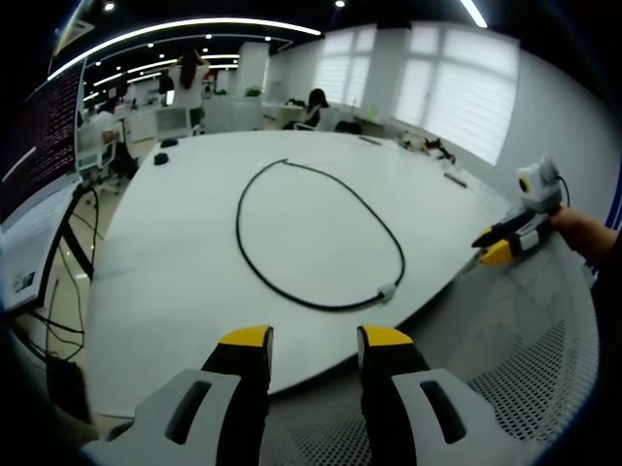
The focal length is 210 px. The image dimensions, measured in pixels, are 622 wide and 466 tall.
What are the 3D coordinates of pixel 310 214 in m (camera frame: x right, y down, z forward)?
(-0.008, -0.045, 0.437)

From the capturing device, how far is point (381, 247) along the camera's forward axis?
388mm

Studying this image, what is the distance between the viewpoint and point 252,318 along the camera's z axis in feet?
0.766

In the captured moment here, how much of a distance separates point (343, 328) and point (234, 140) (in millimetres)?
914

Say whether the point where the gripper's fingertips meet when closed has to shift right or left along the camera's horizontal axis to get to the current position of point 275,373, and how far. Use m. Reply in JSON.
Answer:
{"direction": "left", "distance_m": 0.046}

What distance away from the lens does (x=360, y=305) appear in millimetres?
271

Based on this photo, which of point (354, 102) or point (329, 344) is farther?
point (354, 102)

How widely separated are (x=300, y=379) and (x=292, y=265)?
6.80 inches

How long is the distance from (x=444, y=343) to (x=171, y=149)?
1.084 meters

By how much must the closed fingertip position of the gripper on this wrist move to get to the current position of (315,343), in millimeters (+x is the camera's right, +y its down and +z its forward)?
(-2, 70, 107)

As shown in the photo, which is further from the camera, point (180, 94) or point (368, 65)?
point (368, 65)

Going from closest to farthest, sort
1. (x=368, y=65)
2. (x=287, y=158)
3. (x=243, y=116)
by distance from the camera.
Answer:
(x=287, y=158) → (x=243, y=116) → (x=368, y=65)

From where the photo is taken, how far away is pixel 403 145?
137.8cm

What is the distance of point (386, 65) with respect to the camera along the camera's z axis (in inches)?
79.38

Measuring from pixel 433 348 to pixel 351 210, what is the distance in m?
0.346

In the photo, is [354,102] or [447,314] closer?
[447,314]

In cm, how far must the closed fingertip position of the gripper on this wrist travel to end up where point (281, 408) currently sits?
13.2

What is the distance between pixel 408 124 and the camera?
2.130 m

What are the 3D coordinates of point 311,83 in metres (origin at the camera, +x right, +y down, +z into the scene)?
(-0.057, -3.026, 3.305)

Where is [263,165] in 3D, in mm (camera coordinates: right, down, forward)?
(-160, -222, 615)

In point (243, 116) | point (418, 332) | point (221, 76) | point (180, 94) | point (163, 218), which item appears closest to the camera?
point (418, 332)

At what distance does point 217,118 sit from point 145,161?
720mm

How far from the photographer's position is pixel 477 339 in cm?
23.2

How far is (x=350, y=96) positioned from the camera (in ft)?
8.935

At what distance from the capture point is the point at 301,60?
3.299 metres

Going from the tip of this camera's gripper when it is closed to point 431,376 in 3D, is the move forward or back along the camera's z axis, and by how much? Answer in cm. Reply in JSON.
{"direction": "back", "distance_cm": 6.1}

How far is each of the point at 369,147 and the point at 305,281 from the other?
42.05 inches
